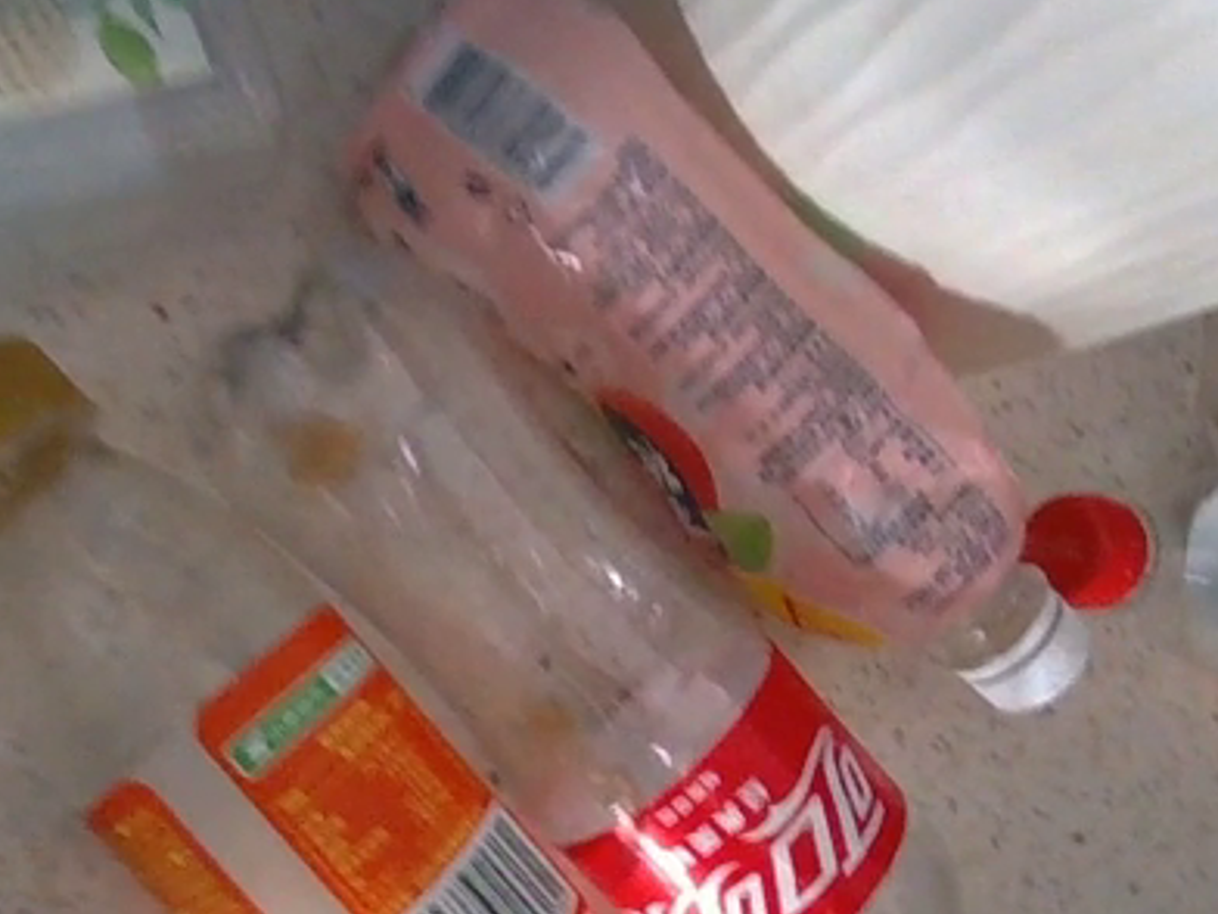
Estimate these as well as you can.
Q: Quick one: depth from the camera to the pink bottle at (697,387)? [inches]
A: From the viewpoint of this photo, the pink bottle at (697,387) is 9.8 inches away.
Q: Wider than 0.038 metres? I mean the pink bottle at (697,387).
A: Yes
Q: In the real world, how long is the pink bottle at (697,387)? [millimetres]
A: A ruler laid along the pink bottle at (697,387) would read about 201 millimetres.
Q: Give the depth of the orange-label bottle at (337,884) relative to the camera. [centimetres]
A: The distance between the lens and the orange-label bottle at (337,884) is 19.7 centimetres.
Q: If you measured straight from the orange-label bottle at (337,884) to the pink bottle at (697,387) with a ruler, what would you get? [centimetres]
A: The straight-line distance between the orange-label bottle at (337,884) and the pink bottle at (697,387) is 12.2 centimetres.
